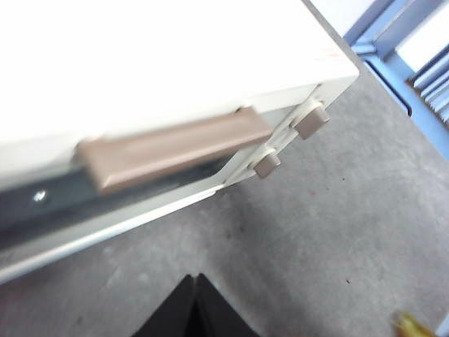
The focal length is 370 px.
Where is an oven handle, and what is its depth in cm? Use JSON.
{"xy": [173, 148], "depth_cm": 20.7}
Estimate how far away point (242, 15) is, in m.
0.29
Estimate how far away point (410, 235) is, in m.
0.62
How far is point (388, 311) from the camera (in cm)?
50.3
